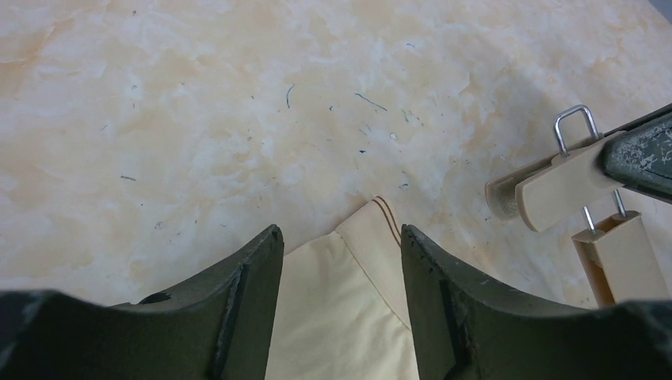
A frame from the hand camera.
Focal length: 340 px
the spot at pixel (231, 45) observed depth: 22.1 centimetres.
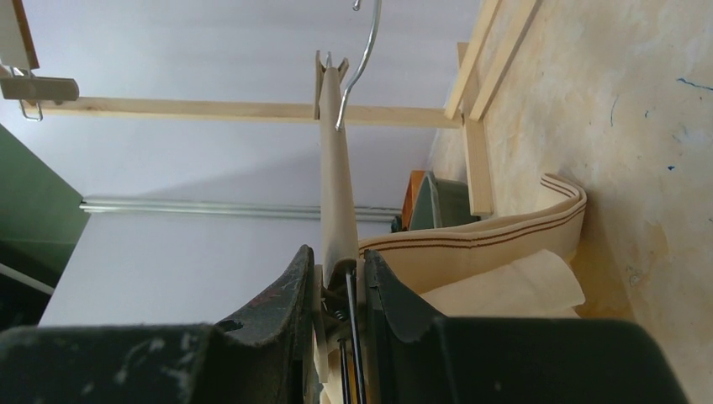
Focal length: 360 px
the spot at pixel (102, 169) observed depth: 89.0 centimetres.
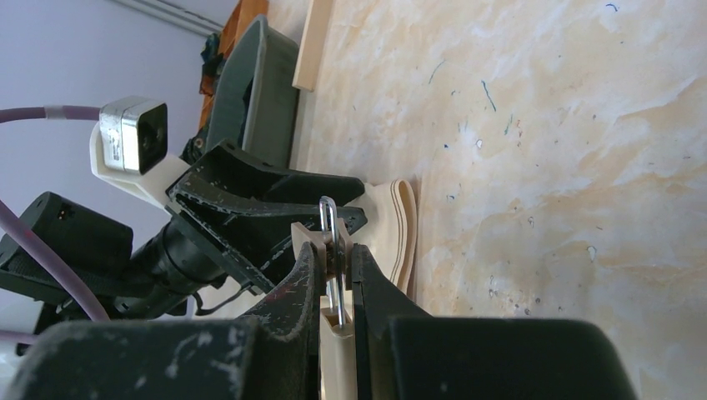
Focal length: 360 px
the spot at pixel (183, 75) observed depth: 84.6 centimetres.
